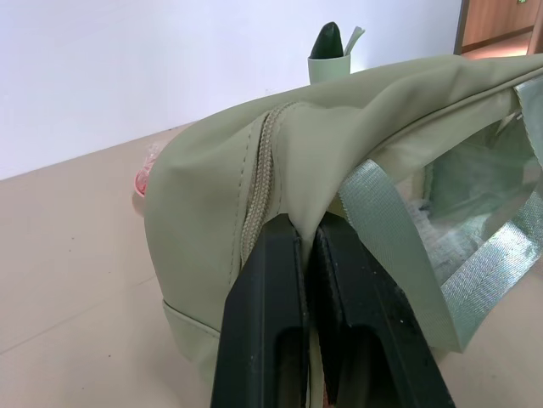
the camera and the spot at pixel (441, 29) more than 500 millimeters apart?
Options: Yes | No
Yes
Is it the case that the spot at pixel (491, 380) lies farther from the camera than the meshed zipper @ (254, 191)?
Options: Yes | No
Yes
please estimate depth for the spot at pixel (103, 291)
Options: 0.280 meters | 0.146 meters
0.280 meters
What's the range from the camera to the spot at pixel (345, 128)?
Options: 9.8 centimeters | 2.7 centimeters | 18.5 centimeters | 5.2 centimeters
9.8 centimeters
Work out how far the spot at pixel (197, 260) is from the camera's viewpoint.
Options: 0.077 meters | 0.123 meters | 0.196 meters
0.123 meters
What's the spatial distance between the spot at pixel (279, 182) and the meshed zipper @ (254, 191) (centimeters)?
0.9 centimeters
